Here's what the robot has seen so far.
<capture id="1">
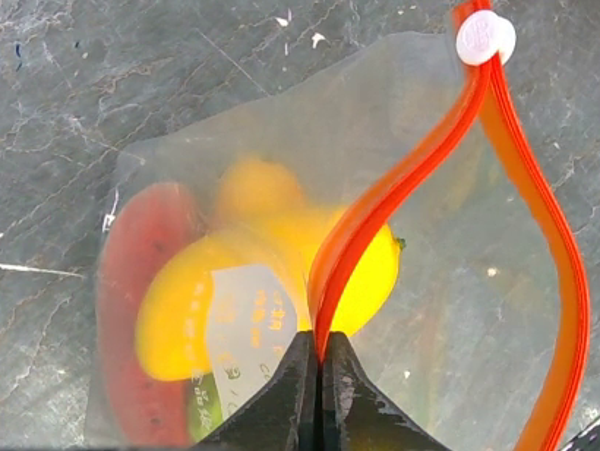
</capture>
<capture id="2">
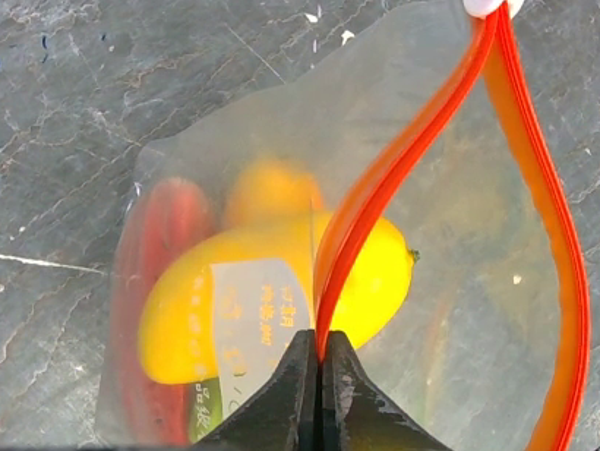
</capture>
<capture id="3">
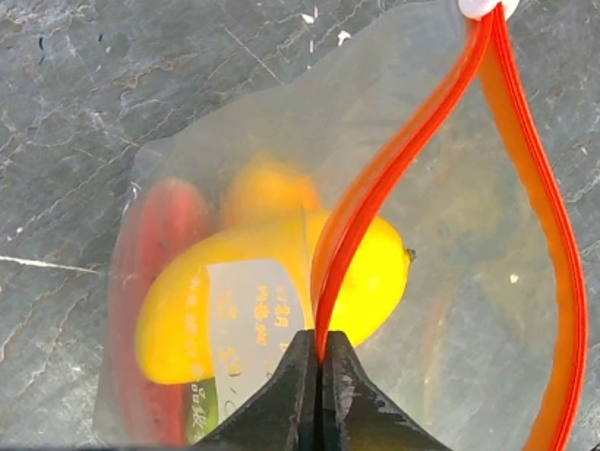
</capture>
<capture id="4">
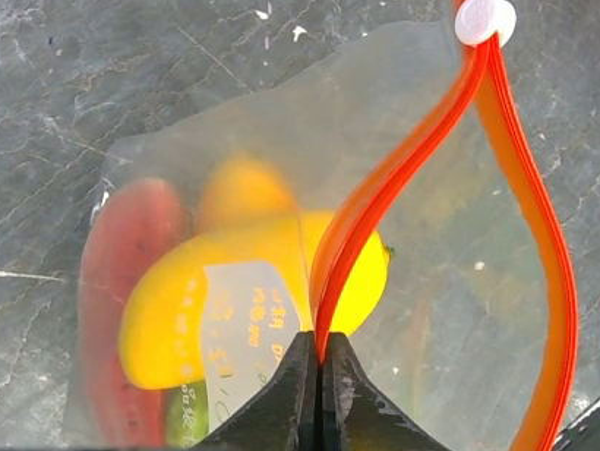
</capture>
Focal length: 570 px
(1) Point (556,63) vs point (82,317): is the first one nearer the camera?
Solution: no
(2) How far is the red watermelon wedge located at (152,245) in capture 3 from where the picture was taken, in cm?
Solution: 34.0 centimetres
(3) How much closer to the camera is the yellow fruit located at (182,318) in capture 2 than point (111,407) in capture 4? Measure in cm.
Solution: 7.8 centimetres
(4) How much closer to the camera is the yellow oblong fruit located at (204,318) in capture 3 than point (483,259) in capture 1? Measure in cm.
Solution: 16.2 centimetres
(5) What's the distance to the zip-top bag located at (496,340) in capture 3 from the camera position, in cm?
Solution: 39.2 centimetres
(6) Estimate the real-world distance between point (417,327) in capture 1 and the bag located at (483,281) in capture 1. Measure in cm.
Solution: 6.1 centimetres
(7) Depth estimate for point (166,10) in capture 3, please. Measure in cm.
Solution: 34.7 centimetres
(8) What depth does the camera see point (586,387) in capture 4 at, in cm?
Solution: 42.7 centimetres
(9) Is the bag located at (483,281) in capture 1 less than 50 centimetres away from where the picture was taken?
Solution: yes
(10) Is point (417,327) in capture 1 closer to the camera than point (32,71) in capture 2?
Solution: no
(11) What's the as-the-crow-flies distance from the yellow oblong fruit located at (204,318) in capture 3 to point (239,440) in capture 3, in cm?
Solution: 16.8 centimetres
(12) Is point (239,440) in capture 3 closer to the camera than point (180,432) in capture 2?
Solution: yes
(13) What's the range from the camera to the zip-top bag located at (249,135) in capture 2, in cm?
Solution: 35.5 centimetres
